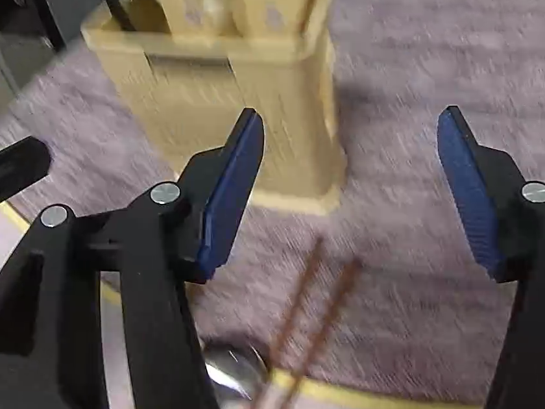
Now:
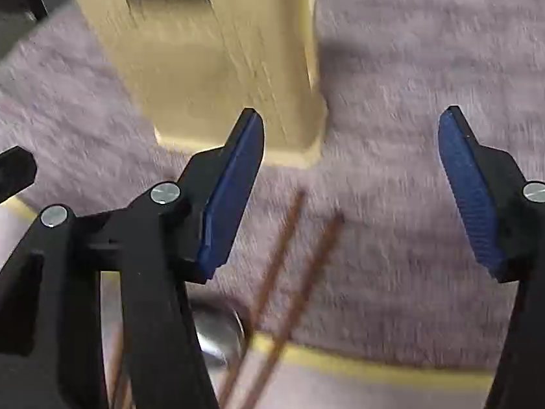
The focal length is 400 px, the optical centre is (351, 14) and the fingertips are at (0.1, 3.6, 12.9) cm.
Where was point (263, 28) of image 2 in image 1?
[283, 95]
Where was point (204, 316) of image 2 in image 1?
[225, 355]
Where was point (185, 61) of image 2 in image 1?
[206, 119]
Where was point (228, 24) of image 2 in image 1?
[249, 91]
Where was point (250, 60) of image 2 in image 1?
[270, 121]
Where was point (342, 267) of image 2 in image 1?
[359, 309]
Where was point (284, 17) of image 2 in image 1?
[304, 86]
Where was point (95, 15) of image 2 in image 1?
[117, 74]
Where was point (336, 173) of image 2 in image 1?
[353, 220]
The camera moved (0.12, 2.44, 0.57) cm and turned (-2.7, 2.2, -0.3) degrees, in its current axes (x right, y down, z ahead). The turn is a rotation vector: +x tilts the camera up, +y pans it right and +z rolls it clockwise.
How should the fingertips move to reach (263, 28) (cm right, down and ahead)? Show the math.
In image 1: (283, 95)
Lens distortion: small
Corrected for the turn = (283, 95) rotated by (2.7, -2.2, 0.3) degrees = (267, 76)
Shift in y = 76 - 28 = 48 px
Pixels from centre = 76 - 14 = 62 px
Depth = (focal length × move down - pixels from centre × move ahead) / shift = (400 × 2.44 - 62 × 0.57) / 48 = (976 - 35.34) / 48 = 940.66 / 48 = 19.6 cm
Right of the camera = (x - centre x) × depth / focal length = (263 - 351) × 19.6 / 400 = -4.3 cm
Down from the camera = (y - centre y) × depth / focal length = (28 - 14) × 19.6 / 400 = 0.7 cm
Offset = (right, down, depth) - fingertips = (-4.3, 0.7, 19.6) - (0.1, 3.6, 12.9) = (-4.4, -2.9, 6.7) cm
Would closing now pinch that exact spot? no
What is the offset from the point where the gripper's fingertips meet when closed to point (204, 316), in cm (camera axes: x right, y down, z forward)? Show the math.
In image 1: (225, 355)
Lens distortion: too large to triangulate
Estimated depth ≈ 15.8 cm
Right of the camera ≈ -7.9 cm
Down from the camera ≈ 16.2 cm
Offset = (right, down, depth) - fingertips = (-7.9, 16.2, 15.8) - (0.1, 3.6, 12.9) = (-8.0, 12.6, 2.9) cm
Would closing now pinch that exact spot? no
